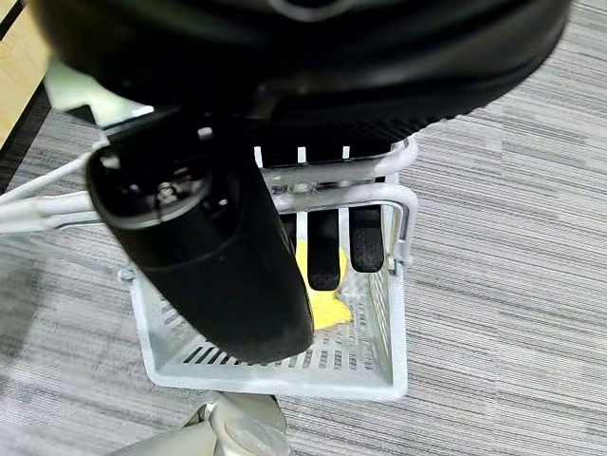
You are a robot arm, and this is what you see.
how far behind the surface at 222,203, depth-wise, is the surface at 564,140?
Around 0.70 m.
Can you tell how far the surface at 392,387 is from the camera?
Around 0.28 m.
The surface at 24,326 and the surface at 549,213: which one is nearer to the camera?
The surface at 24,326.
From the viewpoint of this shot, is the surface at 82,341 under 0.3 m away?
Nope.
The surface at 56,128 is how far from the camera?
Around 0.69 m.
